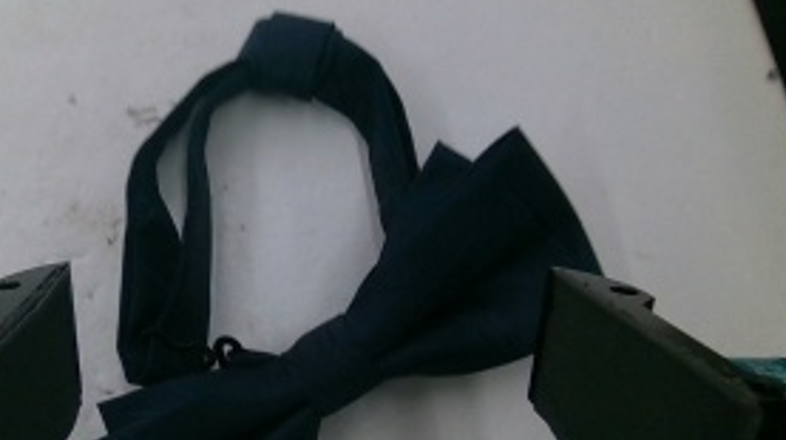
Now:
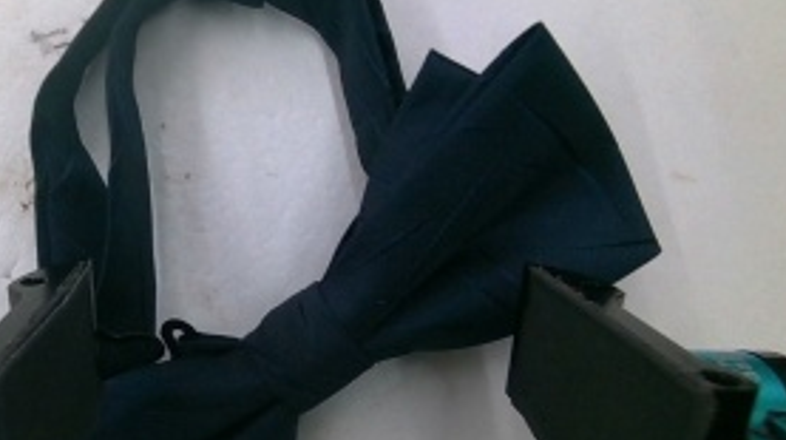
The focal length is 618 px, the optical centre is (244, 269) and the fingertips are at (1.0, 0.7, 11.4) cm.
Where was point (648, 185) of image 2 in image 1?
[611, 258]
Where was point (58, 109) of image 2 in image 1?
[147, 167]
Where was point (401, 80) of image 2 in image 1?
[415, 163]
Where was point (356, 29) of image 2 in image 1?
[383, 123]
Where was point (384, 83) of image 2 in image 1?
[402, 165]
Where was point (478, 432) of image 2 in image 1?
out of view
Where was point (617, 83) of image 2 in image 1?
[590, 177]
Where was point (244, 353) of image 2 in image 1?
[280, 364]
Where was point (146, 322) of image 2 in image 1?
[201, 336]
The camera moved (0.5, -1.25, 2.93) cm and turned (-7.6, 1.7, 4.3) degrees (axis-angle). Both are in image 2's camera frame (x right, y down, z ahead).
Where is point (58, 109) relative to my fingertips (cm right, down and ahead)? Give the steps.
Match in image 1: (147, 167)
Lens distortion: small
Without the rotation = (147, 167) rotated by (7.6, -1.7, -4.3) degrees = (114, 88)
Shift in x = 114 − 58 = 56 px
Pixels from centre = 114 − 244 = -130 px
Depth = (focal length × move right − pixels from centre × move ahead) / shift = (618 × 0.5 − (-130) × 2.93) / 56 = (309 − (-380.9)) / 56 = 689.9 / 56 = 12.3 cm
Right of the camera = (x − centre x) × depth / focal length = (58 − 244) × 12.3 / 618 = -3.7 cm
Down from the camera = (y − centre y) × depth / focal length = (109 − 269) × 12.3 / 618 = -3.2 cm
Offset = (right, down, depth) − fingertips = (-3.7, -3.2, 12.3) − (1.0, 0.7, 11.4) = (-4.7, -3.9, 0.9) cm
Between the fingers? no
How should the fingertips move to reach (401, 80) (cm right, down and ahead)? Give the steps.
Match in image 1: (415, 163)
Lens distortion: small
Without the rotation = (415, 163) rotated by (7.6, -1.7, -4.3) degrees = (389, 65)
Shift in y = 65 − 80 = -15 px
Pixels from centre = 65 − 269 = -204 px
Depth = (focal length × move down − pixels from centre × move ahead) / shift = (618 × (-1.25) − (-204) × 2.93) / (-15) = (-772.5 − (-597.72)) / (-15) = -174.78 / (-15) = 11.7 cm
Right of the camera = (x − centre x) × depth / focal length = (401 − 244) × 11.7 / 618 = 3.0 cm
Down from the camera = (y − centre y) × depth / focal length = (80 − 269) × 11.7 / 618 = -3.6 cm
Offset = (right, down, depth) − fingertips = (3.0, -3.6, 11.7) − (1.0, 0.7, 11.4) = (2.0, -4.3, 0.3) cm
Between the fingers? no
